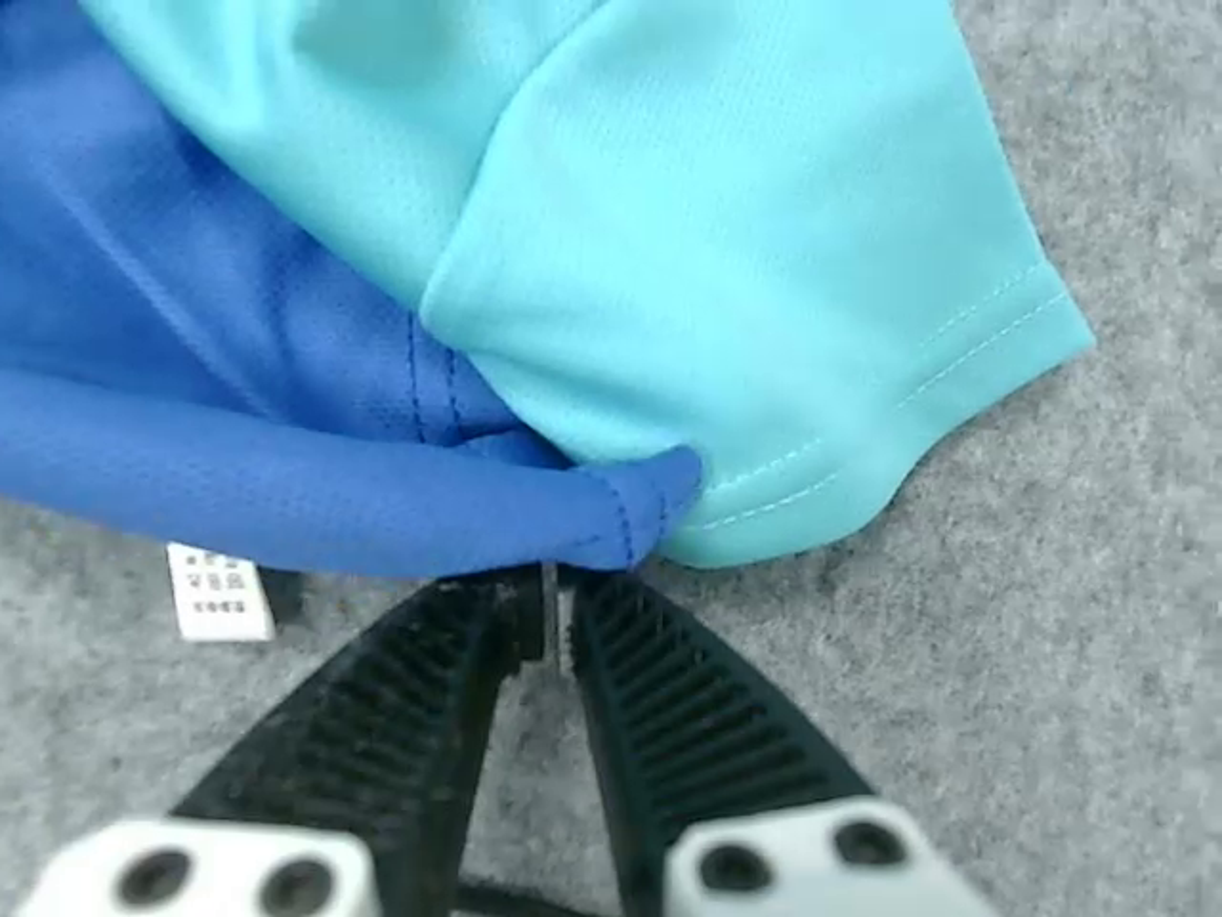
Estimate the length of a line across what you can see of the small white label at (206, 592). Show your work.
Physical size ≈ 1.3 cm
Edges: (172, 592), (264, 592)
Size in the image = 264 - 172 = 92 px
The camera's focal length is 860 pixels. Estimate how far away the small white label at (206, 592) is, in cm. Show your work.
Distance from the camera = focal length · physical size / size in the image = 860 · 1.3 / 92 = 12.2 cm
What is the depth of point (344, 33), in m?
0.105
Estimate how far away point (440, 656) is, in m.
0.102
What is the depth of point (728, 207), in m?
0.130
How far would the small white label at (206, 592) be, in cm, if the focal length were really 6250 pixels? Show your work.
Distance from the camera = focal length · physical size / size in the image = 6250 · 1.3 / 92 = 88.3 cm
